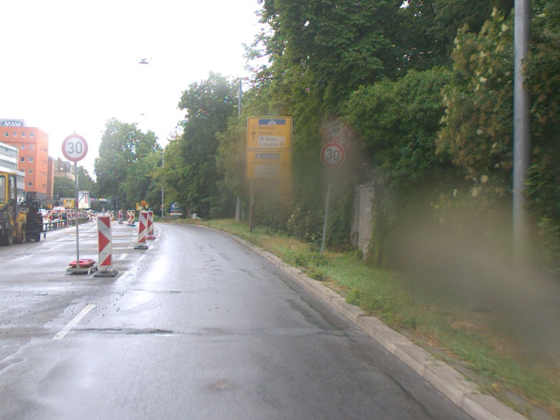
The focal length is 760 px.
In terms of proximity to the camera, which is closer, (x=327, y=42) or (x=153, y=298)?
(x=153, y=298)

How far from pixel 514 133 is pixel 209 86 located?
56.4 meters

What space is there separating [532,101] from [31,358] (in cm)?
982

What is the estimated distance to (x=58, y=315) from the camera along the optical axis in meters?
10.2

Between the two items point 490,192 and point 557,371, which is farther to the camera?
point 490,192

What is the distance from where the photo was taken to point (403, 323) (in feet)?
29.7

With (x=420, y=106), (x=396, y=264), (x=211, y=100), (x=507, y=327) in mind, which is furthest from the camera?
(x=211, y=100)

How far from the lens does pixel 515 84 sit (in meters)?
13.7

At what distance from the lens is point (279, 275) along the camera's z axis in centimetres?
1657

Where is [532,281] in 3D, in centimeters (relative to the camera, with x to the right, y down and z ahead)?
(439, 119, 1349)

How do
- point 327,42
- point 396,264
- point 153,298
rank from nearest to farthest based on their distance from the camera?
1. point 153,298
2. point 396,264
3. point 327,42

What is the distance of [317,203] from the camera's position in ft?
113

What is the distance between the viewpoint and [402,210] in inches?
693

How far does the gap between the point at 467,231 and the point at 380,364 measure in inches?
295

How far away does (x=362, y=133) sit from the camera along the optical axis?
18.5m

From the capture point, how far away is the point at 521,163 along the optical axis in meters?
13.6

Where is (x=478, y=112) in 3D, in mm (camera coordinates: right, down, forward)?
(3737, -1752, 14480)

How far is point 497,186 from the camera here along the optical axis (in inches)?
553

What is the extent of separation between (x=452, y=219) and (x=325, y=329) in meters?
5.79

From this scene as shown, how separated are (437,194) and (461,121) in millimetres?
2906

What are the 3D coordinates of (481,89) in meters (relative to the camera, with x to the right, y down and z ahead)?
(3.75, -2.14, 14.33)

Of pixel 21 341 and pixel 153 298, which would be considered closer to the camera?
pixel 21 341

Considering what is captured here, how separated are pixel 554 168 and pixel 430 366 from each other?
7.76 m
